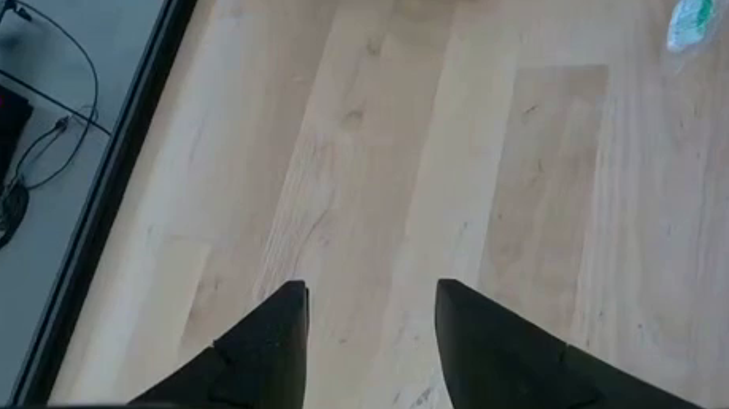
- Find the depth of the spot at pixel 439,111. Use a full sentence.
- Relative to the camera, the spot at pixel 439,111 sits at a depth of 31.8 centimeters.
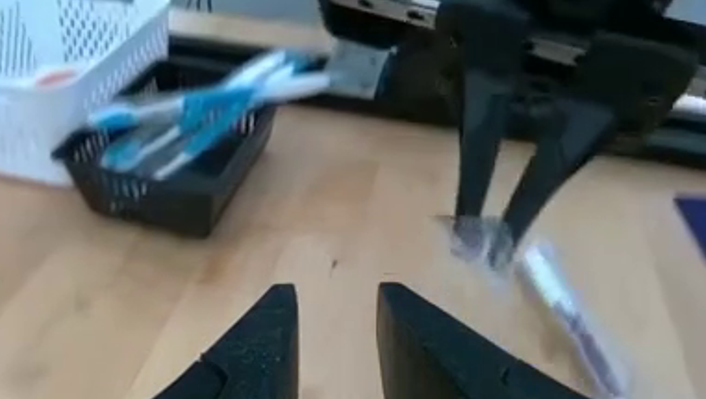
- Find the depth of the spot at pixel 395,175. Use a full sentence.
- Relative to the camera, the spot at pixel 395,175 sits at a depth of 45.9 centimeters.
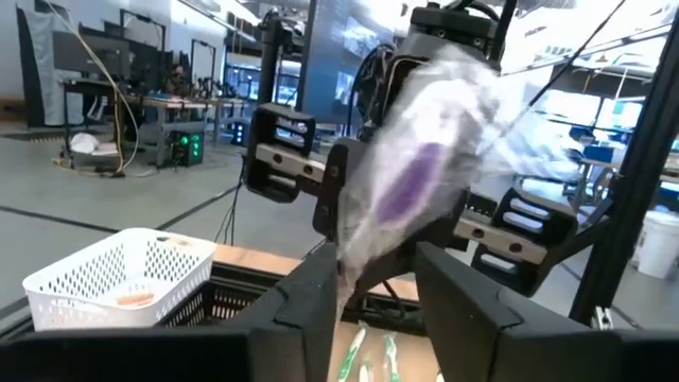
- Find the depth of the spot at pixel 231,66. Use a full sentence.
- Relative to the camera, the spot at pixel 231,66 sits at a depth of 507.7 centimeters.
